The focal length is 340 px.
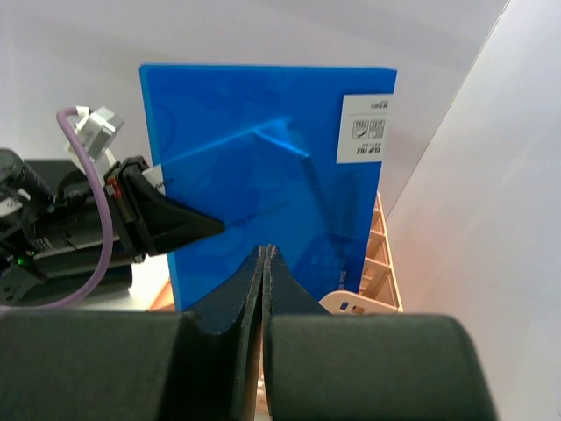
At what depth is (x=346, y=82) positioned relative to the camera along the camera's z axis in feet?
1.057

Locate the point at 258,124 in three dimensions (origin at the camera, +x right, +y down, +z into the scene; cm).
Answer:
(-2.2, -8.9, 33.5)

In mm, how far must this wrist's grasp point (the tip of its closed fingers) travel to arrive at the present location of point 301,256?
277

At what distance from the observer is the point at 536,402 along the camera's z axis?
33.2cm

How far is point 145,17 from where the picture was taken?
605 mm

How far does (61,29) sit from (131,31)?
5.02 inches

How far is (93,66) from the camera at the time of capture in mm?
648

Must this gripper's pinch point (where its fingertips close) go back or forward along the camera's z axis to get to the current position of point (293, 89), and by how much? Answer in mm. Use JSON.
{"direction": "forward", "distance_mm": 171}

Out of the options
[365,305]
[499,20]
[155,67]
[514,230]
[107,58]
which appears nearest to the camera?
[155,67]

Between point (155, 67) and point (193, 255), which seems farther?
point (193, 255)

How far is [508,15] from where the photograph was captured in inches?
22.09

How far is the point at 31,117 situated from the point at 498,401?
916 mm

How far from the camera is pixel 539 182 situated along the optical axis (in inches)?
15.96

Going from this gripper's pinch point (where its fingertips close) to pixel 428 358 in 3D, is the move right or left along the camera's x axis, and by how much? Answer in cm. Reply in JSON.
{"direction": "right", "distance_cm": 2.0}

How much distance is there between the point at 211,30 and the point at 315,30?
0.185 m

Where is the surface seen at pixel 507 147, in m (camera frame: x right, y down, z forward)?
(0.318, -0.095, 0.475)

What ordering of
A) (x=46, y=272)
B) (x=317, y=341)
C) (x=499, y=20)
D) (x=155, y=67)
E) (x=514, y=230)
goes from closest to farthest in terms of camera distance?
1. (x=317, y=341)
2. (x=155, y=67)
3. (x=514, y=230)
4. (x=46, y=272)
5. (x=499, y=20)

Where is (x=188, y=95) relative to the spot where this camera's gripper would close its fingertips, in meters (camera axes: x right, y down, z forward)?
(-0.077, -0.127, 0.163)

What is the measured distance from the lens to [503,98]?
1.686 feet

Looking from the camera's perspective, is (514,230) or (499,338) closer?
(499,338)

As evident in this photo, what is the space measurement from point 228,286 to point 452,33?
0.685 meters

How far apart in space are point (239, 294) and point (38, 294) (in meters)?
0.565

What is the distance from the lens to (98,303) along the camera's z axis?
588 millimetres

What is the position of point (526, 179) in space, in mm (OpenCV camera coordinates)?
(309, -46, 426)

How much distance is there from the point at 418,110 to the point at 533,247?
0.371 m

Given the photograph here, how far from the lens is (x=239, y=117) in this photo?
12.98 inches

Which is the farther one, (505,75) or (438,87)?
(438,87)
